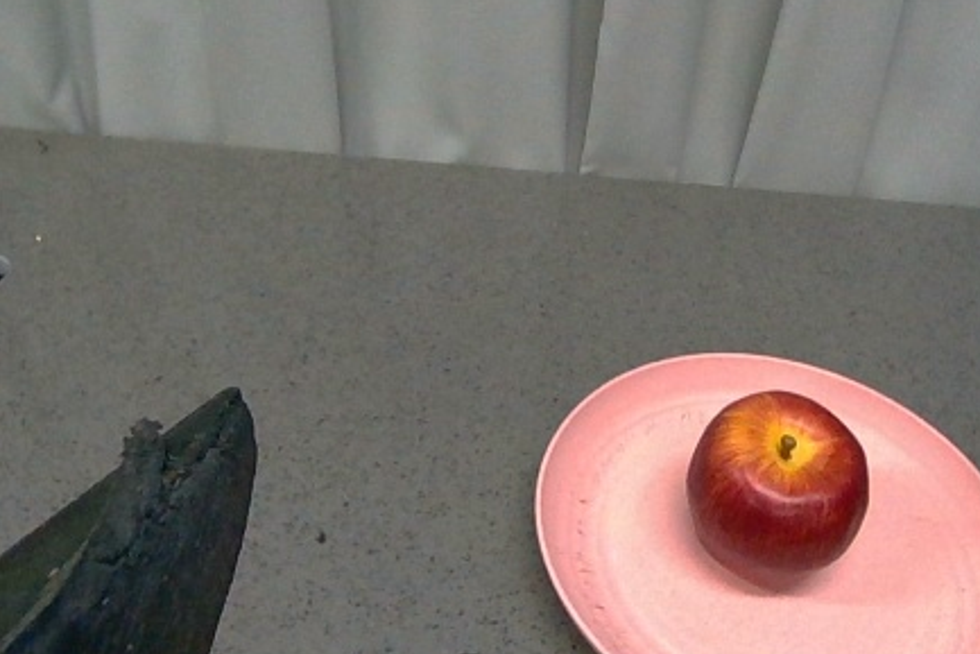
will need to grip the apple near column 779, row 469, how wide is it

7.5 centimetres

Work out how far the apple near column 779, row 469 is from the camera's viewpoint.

38.5 centimetres

